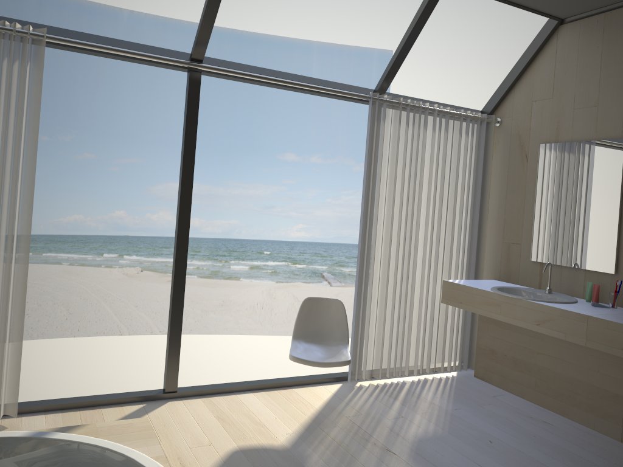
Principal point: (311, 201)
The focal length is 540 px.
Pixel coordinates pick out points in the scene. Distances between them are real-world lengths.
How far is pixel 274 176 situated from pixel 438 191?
1015 centimetres

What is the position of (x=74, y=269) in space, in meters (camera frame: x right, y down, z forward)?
(-5.52, 1.58, 12.55)

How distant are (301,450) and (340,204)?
11.7m

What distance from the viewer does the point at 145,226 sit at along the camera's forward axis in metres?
13.2

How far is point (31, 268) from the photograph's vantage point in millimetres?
12090

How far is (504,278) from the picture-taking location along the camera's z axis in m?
4.25

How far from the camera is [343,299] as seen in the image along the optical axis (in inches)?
570

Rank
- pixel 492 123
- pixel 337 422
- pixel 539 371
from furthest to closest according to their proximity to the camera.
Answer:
pixel 492 123, pixel 539 371, pixel 337 422

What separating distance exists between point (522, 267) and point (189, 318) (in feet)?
35.8

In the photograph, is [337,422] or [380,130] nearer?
[337,422]

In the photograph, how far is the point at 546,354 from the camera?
3.71 m

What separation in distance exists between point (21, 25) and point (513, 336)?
3.77 m

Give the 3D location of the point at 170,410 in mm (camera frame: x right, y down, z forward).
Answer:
(-834, 1235, 3173)

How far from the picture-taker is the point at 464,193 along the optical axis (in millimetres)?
4291

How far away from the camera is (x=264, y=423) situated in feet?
10.2

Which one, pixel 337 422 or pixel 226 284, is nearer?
pixel 337 422

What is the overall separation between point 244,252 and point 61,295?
14.4 feet

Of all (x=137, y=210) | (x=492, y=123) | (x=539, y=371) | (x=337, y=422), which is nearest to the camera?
(x=337, y=422)

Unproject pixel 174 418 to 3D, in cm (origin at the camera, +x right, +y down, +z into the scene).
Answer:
(-78, 124, 307)

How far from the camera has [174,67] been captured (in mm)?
3309

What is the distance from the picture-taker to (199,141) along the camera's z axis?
13.6 metres

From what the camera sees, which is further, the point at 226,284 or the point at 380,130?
the point at 226,284

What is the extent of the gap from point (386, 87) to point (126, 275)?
10.7 m
